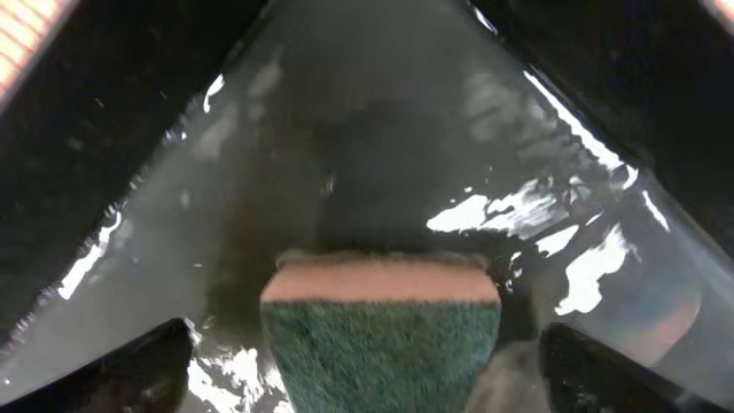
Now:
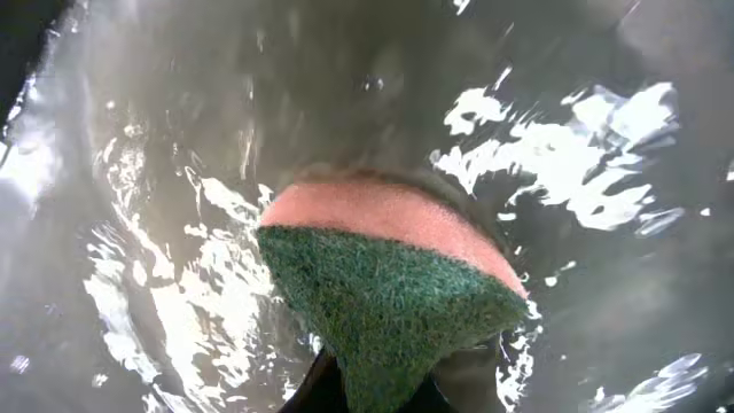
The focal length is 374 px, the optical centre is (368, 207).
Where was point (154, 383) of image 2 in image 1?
out of view
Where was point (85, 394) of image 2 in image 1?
out of view
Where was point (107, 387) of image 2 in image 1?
out of view
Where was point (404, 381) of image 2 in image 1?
on the gripper
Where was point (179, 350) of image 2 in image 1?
out of view
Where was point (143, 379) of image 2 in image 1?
out of view
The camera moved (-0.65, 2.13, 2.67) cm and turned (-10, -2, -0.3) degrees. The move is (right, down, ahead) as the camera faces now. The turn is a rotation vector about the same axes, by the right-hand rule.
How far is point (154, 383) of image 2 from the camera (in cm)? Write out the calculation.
In image 1: out of view, so can't triangulate
Estimated depth ≈ 10.9 cm
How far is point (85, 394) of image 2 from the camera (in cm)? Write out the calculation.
In image 1: out of view, so can't triangulate
Estimated depth ≈ 11.1 cm
